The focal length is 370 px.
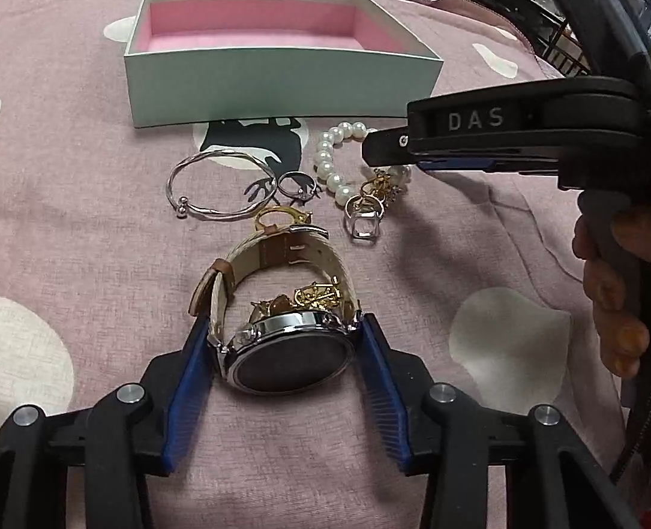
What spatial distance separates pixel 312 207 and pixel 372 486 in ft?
0.409

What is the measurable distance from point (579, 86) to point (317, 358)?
0.111m

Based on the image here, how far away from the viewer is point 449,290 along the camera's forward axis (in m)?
0.160

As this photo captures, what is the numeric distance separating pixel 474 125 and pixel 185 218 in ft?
0.401

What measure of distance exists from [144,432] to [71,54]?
28.7 cm

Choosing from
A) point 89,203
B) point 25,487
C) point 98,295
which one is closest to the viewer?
point 25,487

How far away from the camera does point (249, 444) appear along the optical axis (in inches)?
3.88

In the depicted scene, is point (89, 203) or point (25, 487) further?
point (89, 203)

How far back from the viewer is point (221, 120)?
20.2 cm

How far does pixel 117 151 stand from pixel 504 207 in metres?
0.226

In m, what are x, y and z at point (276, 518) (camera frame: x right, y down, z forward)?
(-0.011, 0.072, 0.085)

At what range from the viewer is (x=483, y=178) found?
0.219 metres

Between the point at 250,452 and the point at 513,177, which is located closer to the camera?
the point at 250,452

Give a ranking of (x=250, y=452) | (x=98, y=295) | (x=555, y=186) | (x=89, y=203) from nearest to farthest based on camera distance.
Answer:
(x=250, y=452) → (x=98, y=295) → (x=89, y=203) → (x=555, y=186)

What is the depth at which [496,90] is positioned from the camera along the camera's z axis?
94mm

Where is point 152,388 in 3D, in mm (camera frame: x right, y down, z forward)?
(-40, 31, 78)

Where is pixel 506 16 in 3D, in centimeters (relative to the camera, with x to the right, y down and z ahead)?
(48.4, -60.3, 69.6)

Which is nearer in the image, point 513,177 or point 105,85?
point 105,85

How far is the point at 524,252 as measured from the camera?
188mm

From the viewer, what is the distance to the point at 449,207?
19.5 cm

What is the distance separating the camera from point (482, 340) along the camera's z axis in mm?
144

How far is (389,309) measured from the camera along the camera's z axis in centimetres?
14.8

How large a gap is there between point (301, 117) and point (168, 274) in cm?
13.7
